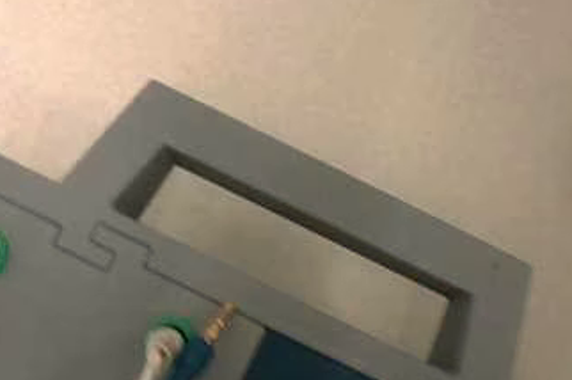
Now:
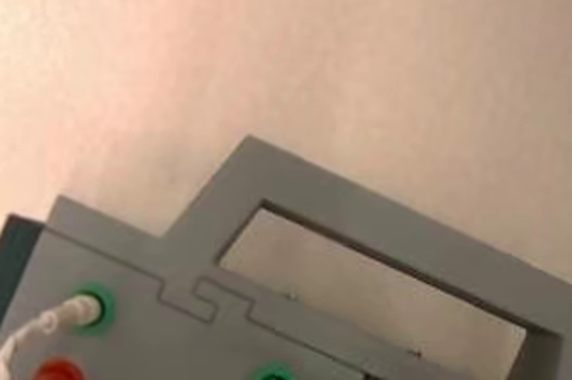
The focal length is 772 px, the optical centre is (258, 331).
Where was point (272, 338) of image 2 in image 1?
[170, 288]
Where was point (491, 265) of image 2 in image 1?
[398, 219]
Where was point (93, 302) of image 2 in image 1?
out of view
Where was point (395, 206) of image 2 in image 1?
[299, 156]
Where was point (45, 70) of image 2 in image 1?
out of view
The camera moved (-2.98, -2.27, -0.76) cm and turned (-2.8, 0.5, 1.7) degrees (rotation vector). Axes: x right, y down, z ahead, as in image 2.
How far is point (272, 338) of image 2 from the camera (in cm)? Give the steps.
In image 1: (170, 288)
Lens distortion: small
With the camera's turn undone = (170, 288) rotated by (2.8, -0.5, -1.7) degrees = (161, 253)
Parallax in x = 161 - 272 = -111 px
Pixels from centre = 161 - 258 = -97 px
Depth = (focal length · move right - pixels from centre · move ahead) / parallax = (772 · (-2.98) - (-97) · (-0.76)) / (-111) = (-2300.56 - 73.72) / (-111) = -2374.28 / (-111) = 21.4 cm
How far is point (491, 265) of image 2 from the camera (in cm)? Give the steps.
In image 1: (398, 219)
Lens distortion: small
With the camera's turn undone = (398, 219) rotated by (2.8, -0.5, -1.7) degrees = (388, 176)
Parallax in x = 388 - 491 = -103 px
Pixels from centre = 388 - 258 = 130 px
Depth = (focal length · move right - pixels from centre · move ahead) / parallax = (772 · (-2.98) - 130 · (-0.76)) / (-103) = (-2300.56 - (-98.8)) / (-103) = -2201.76 / (-103) = 21.4 cm
